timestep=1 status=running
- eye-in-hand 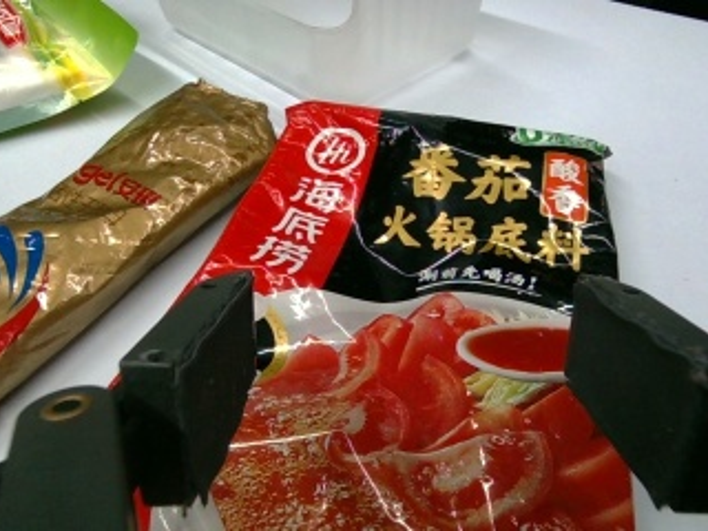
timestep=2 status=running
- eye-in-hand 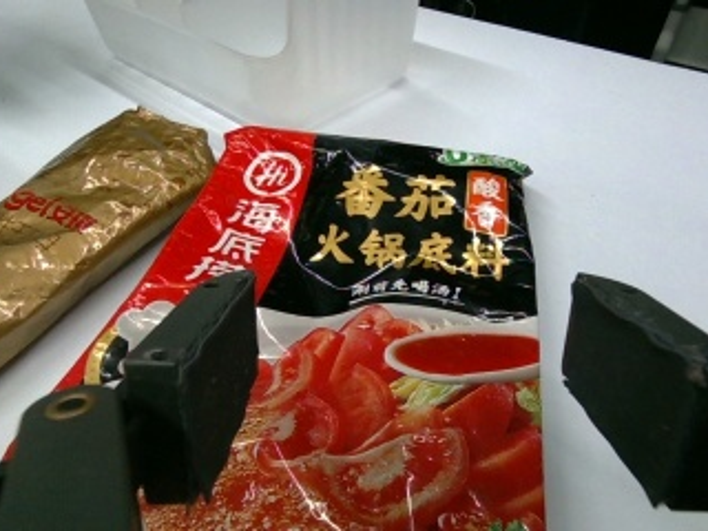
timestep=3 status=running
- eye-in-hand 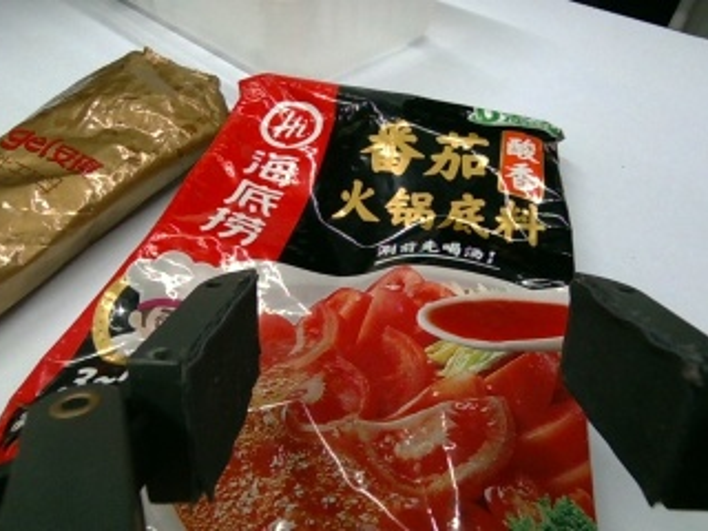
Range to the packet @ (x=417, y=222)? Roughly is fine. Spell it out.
eighteen centimetres

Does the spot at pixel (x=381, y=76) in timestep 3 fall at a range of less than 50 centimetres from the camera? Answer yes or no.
yes

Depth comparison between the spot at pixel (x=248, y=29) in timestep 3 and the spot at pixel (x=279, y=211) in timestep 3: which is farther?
the spot at pixel (x=248, y=29) in timestep 3

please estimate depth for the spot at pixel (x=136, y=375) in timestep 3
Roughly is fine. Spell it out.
seven centimetres

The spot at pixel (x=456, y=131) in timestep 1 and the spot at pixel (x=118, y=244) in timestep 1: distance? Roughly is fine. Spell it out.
fourteen centimetres

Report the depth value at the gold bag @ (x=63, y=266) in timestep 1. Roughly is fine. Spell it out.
eighteen centimetres

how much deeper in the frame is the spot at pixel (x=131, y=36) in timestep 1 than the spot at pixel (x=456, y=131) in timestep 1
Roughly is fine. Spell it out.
eight centimetres

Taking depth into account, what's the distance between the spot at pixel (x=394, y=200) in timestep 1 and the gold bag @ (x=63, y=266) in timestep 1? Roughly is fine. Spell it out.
thirteen centimetres

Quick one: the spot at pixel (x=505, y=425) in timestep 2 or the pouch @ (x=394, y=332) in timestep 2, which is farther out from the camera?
the pouch @ (x=394, y=332) in timestep 2

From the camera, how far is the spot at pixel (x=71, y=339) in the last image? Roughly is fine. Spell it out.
thirteen centimetres

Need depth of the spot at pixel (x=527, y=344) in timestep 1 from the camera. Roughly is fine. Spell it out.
fourteen centimetres

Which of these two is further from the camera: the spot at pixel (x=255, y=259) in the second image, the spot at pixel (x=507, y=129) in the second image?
the spot at pixel (x=507, y=129) in the second image

